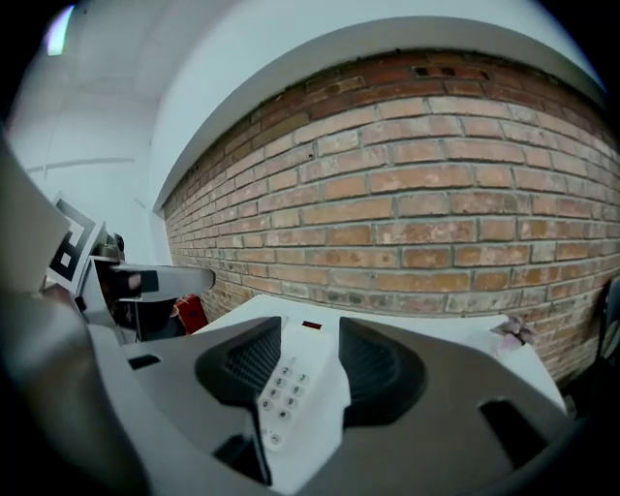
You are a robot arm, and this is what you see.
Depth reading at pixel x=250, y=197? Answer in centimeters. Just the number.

48.7

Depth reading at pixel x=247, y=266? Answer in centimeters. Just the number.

56.8

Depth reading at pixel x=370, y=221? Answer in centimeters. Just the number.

31.7

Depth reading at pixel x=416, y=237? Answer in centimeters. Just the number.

27.4

